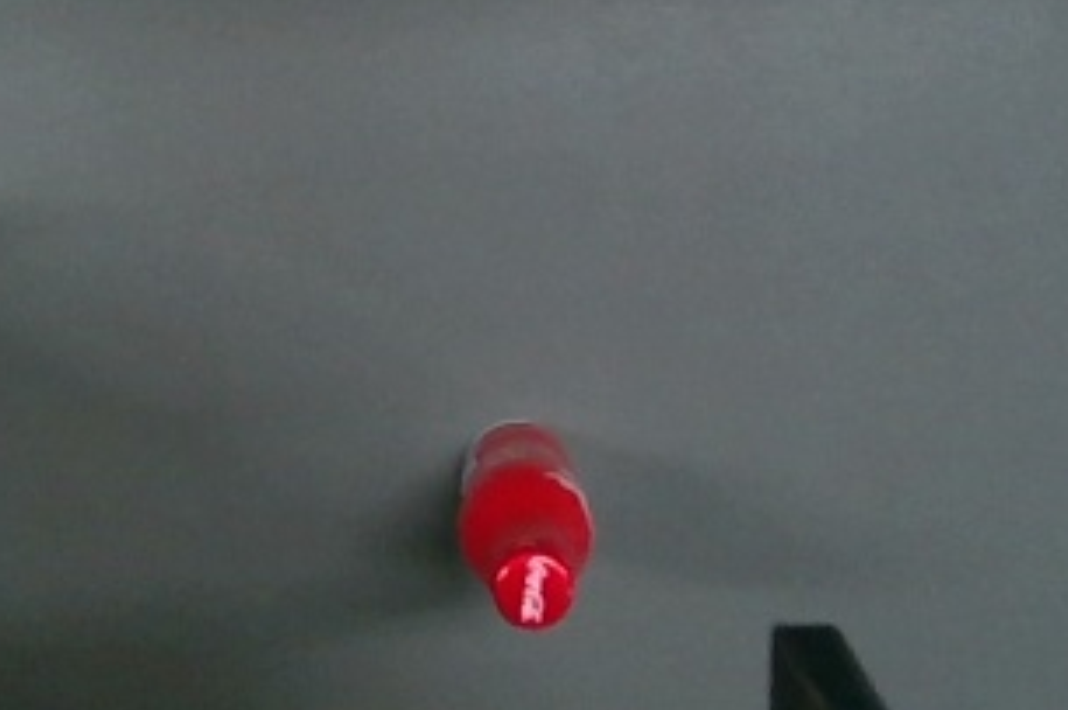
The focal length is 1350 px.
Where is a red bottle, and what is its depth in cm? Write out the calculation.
Pixel: (523, 519)
Edges: (460, 526), (590, 526)
Apparent size = 590 - 460 = 130 px
Physical size ≈ 5.0 cm
Depth = focal length × physical size / apparent size = 1350 × 5.0 / 130 = 51.9 cm
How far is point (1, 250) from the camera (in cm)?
63.8
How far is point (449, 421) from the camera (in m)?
0.635
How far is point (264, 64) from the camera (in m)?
0.636
